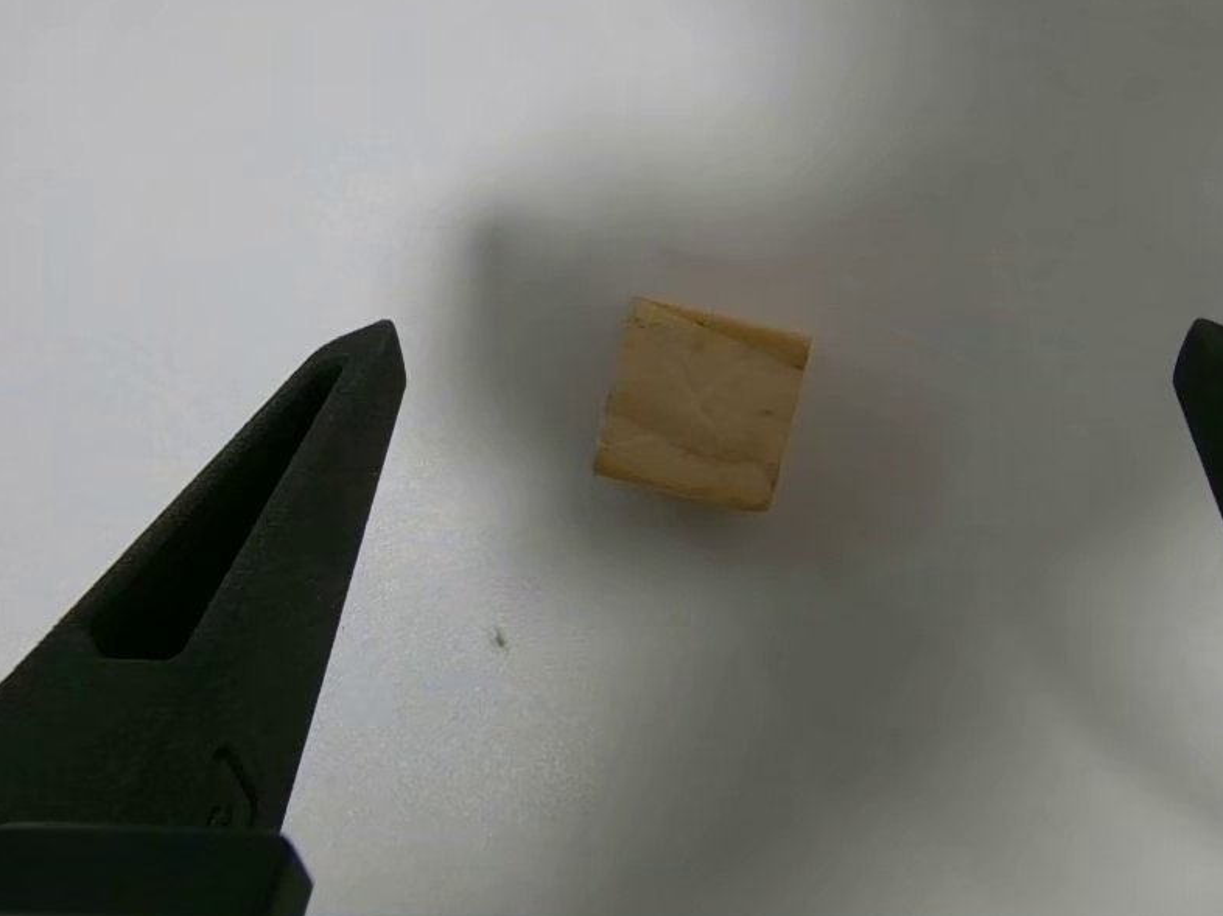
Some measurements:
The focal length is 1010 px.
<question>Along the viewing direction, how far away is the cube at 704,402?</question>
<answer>Approximately 138 mm.</answer>
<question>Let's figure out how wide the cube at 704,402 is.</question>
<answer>It's about 25 mm across.</answer>
